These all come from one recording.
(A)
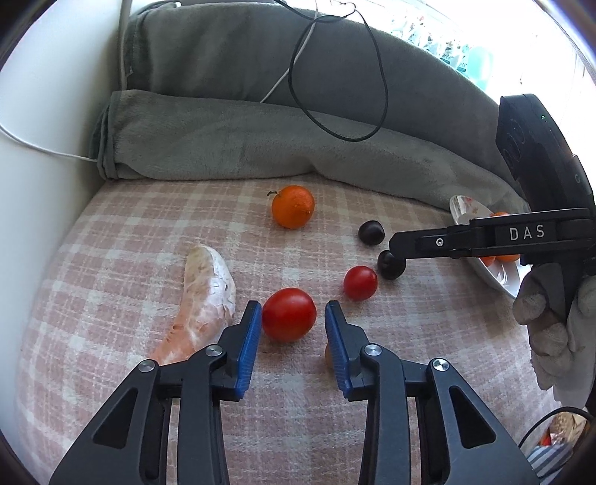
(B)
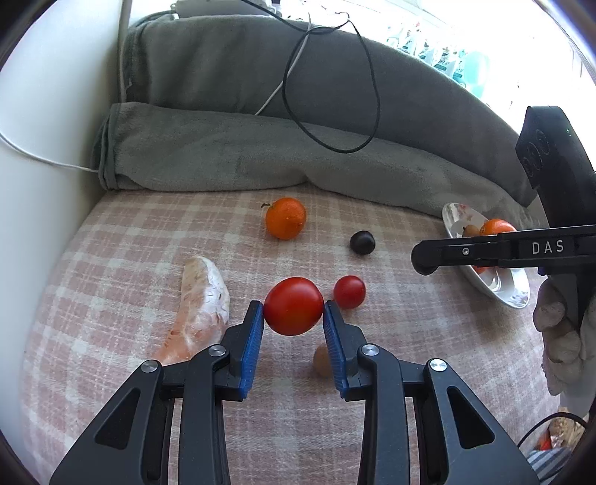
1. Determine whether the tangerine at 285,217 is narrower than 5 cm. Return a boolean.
True
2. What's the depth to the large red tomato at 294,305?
Approximately 11.0 cm.
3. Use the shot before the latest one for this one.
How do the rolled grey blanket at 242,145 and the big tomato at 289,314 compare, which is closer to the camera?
The big tomato.
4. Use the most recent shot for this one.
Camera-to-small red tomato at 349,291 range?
Approximately 15.8 cm.
